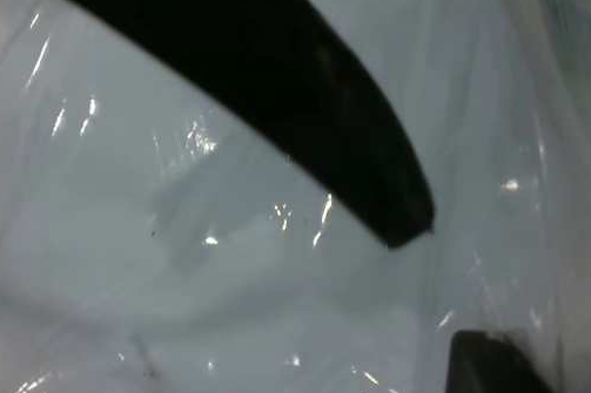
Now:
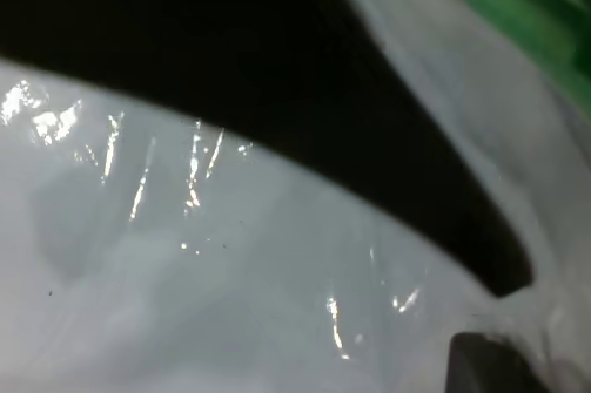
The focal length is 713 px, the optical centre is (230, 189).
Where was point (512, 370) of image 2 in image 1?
on the gripper
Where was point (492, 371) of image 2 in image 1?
on the gripper
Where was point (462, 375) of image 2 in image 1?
on the gripper
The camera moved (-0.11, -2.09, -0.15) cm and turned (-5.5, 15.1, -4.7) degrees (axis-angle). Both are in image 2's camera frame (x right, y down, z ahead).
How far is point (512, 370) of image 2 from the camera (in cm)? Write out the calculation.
Same point in image 1: it moves with the camera, so can't triangulate
Estimated depth ~ 10.7 cm
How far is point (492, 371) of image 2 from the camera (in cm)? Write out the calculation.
Same point in image 1: it moves with the camera, so can't triangulate
Estimated depth ~ 10.8 cm
